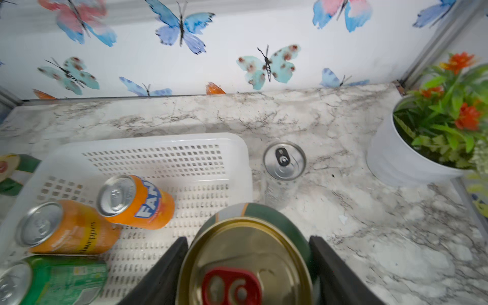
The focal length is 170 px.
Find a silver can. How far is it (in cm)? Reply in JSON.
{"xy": [283, 158], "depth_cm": 21.1}
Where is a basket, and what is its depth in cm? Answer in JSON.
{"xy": [197, 166], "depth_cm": 32.8}
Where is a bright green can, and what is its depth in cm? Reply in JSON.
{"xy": [43, 280], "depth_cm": 19.7}
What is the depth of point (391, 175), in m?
0.294
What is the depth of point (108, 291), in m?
0.279
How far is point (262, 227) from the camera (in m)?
0.074
